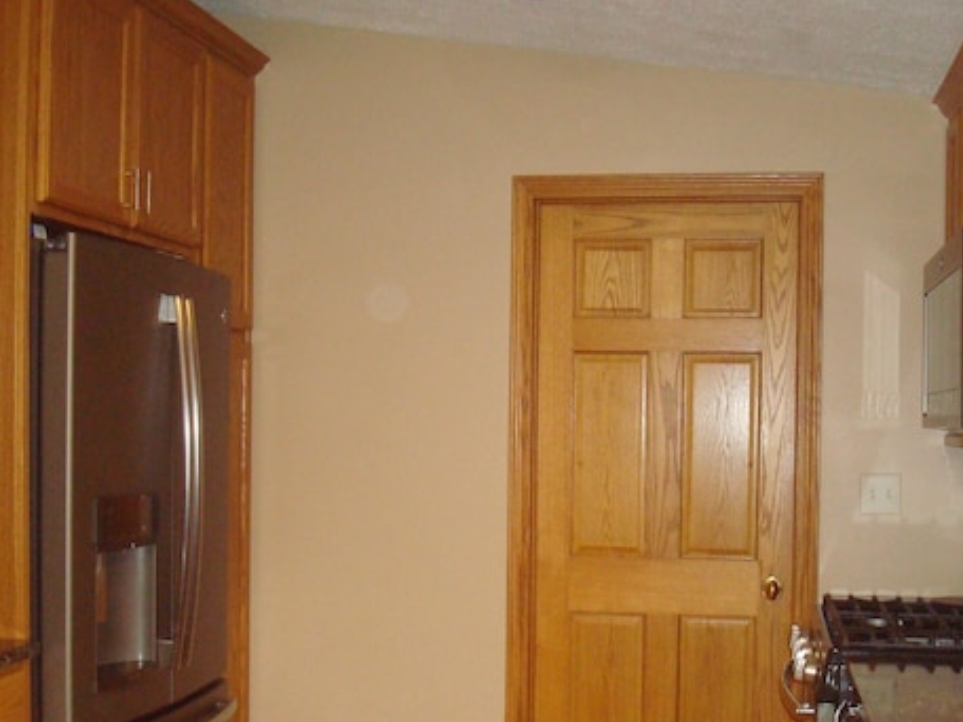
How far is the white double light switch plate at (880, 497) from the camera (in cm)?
328.1
